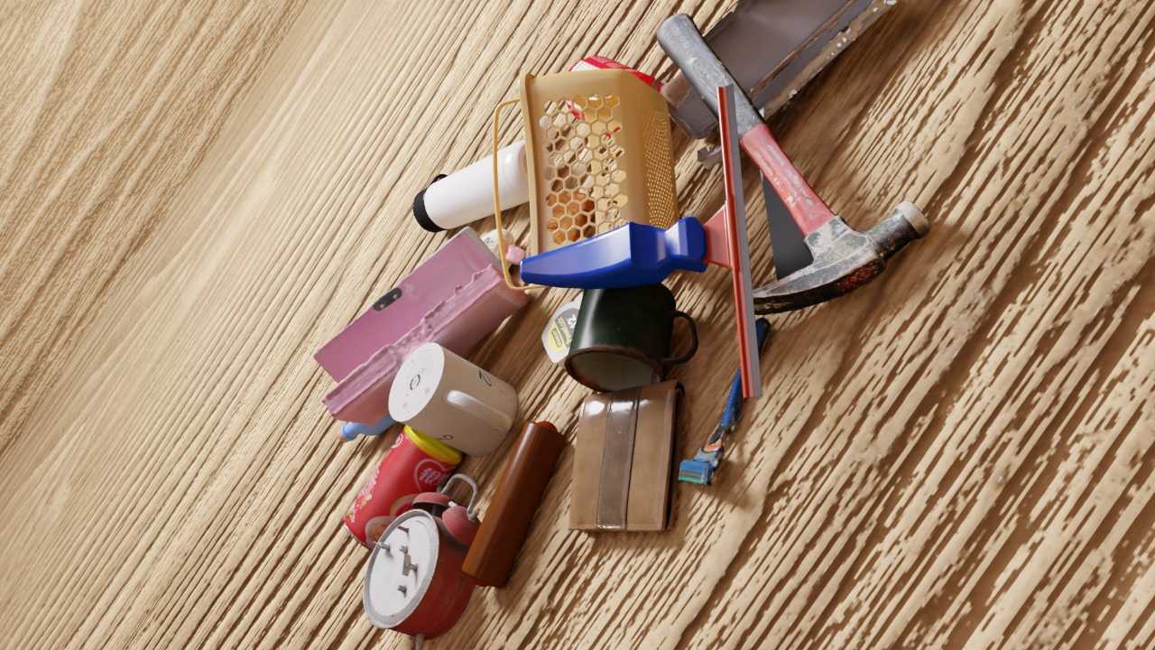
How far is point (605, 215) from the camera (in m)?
0.82
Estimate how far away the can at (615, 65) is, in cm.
89.5
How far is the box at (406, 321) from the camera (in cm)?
89.0
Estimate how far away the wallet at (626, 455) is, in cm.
67.0
